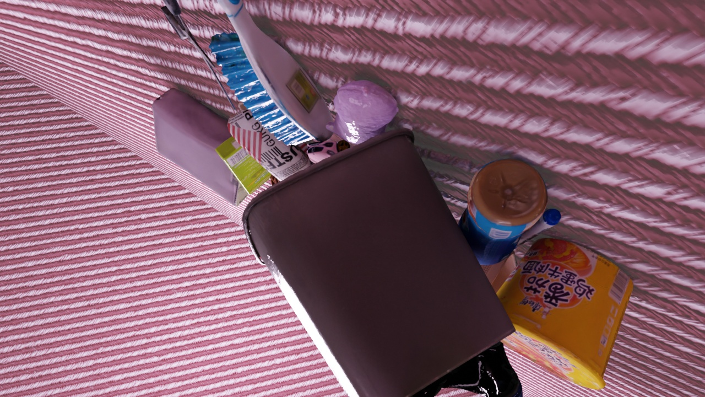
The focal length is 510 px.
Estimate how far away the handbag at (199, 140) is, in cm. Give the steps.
Endpoints: (155, 128), (246, 193)
Physical size ≈ 20.6 cm
Apparent size = √((246 - 155)² + (193 - 128)²) = 112 px
Depth = focal length × physical size / apparent size = 510 × 20.6 / 112 = 93.8 cm
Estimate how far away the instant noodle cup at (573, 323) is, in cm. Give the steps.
Endpoints: (582, 246), (542, 366)
Physical size ≈ 13.4 cm
Apparent size = √((582 - 542)² + (366 - 246)²) = 126 px
Depth = focal length × physical size / apparent size = 510 × 13.4 / 126 = 54.2 cm
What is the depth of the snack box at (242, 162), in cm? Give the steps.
Endpoints: (223, 141), (261, 185)
Physical size ≈ 9.5 cm
Apparent size = √((261 - 223)² + (185 - 141)²) = 58 px
Depth = focal length × physical size / apparent size = 510 × 9.5 / 58 = 83.5 cm
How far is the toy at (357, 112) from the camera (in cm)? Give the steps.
Endpoints: (378, 85), (343, 139)
Physical size ≈ 6.4 cm
Apparent size = √((378 - 343)² + (139 - 85)²) = 64 px
Depth = focal length × physical size / apparent size = 510 × 6.4 / 64 = 51.0 cm
